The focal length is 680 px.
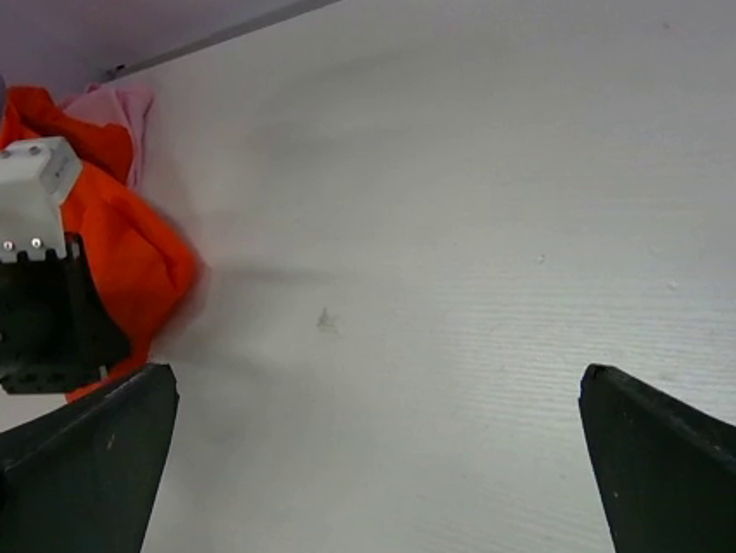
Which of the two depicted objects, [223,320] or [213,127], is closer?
[223,320]

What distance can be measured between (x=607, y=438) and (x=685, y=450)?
0.034m

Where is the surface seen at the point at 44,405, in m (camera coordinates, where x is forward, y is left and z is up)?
(0.606, 0.290, -0.115)

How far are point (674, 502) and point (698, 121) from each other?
25.3 centimetres

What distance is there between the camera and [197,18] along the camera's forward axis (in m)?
0.679

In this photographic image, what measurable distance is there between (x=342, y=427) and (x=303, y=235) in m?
0.141

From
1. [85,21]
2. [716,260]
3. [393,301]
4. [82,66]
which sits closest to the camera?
[716,260]

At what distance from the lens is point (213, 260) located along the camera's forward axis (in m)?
0.516

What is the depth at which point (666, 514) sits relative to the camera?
10.3 centimetres

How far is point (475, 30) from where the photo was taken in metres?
0.423

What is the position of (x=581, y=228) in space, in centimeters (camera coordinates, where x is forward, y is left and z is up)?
(32.4, -10.2, 2.3)

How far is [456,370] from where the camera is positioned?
13.36 inches

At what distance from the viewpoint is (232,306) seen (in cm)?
47.9

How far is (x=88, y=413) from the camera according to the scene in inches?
4.38

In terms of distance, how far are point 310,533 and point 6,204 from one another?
245mm

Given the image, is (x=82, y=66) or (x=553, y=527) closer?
(x=553, y=527)

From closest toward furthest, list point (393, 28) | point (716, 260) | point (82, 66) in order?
point (716, 260) → point (393, 28) → point (82, 66)

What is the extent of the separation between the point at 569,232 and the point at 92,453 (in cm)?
26.5

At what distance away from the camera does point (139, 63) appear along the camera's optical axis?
0.795 m

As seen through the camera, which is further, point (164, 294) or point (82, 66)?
point (82, 66)

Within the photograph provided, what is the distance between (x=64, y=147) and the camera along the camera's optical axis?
401 mm

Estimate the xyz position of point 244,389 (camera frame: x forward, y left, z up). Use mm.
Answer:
(439, 80, -73)

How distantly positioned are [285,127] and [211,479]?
0.261 meters
